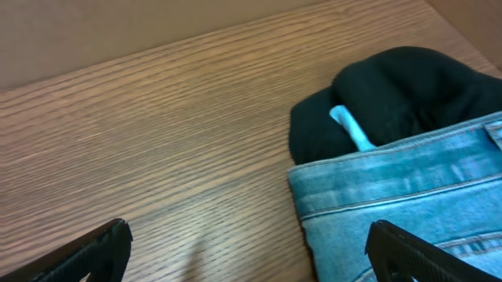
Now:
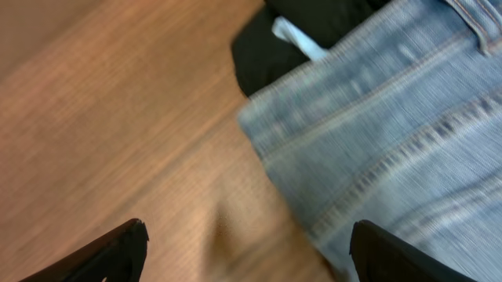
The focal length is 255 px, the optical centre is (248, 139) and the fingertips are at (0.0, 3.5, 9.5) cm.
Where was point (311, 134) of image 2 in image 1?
[359, 209]
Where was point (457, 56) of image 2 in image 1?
[496, 188]
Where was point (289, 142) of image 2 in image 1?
[339, 210]
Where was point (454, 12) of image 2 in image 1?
[501, 154]
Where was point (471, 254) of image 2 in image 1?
out of view
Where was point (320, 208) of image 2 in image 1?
[351, 277]
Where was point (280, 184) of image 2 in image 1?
[321, 243]
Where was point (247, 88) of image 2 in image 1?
[297, 151]
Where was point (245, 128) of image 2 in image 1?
[299, 184]
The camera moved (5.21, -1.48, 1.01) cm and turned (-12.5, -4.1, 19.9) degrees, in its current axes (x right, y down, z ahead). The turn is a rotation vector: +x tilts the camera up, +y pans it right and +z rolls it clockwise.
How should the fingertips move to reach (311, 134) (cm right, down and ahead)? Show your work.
In image 1: (359, 209)
Lens distortion: small
With the camera's turn undone = (359, 209) rotated by (12.5, 4.1, -19.9) degrees = (387, 109)
Shift in x = 387 − 311 = 76 px
Pixels from centre = 387 − 248 = 139 px
Depth = (focal length × move right − pixels from centre × move ahead) ÷ shift = (255 × 5.21 − 139 × 1.01) ÷ 76 = (1328.55 − 140.39) ÷ 76 = 1188.16 ÷ 76 = 15.6 cm
Right of the camera = (x − centre x) × depth ÷ focal length = (311 − 248) × 15.6 ÷ 255 = 3.9 cm
Down from the camera = (y − centre y) × depth ÷ focal length = (134 − 139) × 15.6 ÷ 255 = -0.3 cm
Offset = (right, down, depth) − fingertips = (3.9, -0.3, 15.6) − (0.0, 3.5, 9.5) = (3.9, -3.8, 6.1) cm
Is that point where the fingertips would close? no
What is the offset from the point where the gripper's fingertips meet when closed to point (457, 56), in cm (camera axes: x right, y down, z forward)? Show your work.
In image 1: (496, 188)
Lens distortion: small
With the camera's turn undone = (496, 188) rotated by (12.5, 4.1, -19.9) degrees = (532, 36)
Shift in x = 532 − 457 = 75 px
Pixels from centre = 532 − 248 = 284 px
Depth = (focal length × move right − pixels from centre × move ahead) ÷ shift = (255 × 5.21 − 284 × 1.01) ÷ 75 = (1328.55 − 286.84) ÷ 75 = 1041.71 ÷ 75 = 13.9 cm
Right of the camera = (x − centre x) × depth ÷ focal length = (457 − 248) × 13.9 ÷ 255 = 11.4 cm
Down from the camera = (y − centre y) × depth ÷ focal length = (56 − 139) × 13.9 ÷ 255 = -4.5 cm
Offset = (right, down, depth) − fingertips = (11.4, -4.5, 13.9) − (0.0, 3.5, 9.5) = (11.4, -8.0, 4.4) cm
Is that point where the fingertips would close? no
